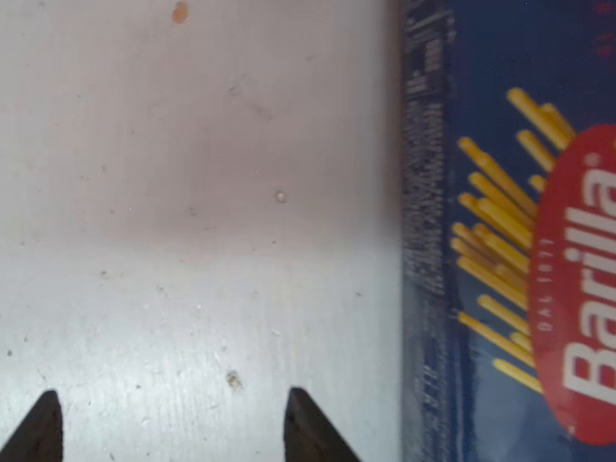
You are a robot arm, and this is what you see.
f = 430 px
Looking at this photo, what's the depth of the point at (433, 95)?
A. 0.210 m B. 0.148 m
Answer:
B. 0.148 m
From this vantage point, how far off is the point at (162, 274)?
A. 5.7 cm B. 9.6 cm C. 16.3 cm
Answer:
C. 16.3 cm
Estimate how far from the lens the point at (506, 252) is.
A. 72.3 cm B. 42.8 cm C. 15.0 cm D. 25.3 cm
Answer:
C. 15.0 cm
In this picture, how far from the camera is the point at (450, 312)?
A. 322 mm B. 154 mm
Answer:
B. 154 mm
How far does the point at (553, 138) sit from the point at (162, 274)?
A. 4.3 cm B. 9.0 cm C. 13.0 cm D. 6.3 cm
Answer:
C. 13.0 cm
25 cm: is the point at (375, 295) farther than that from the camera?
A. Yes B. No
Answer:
B. No
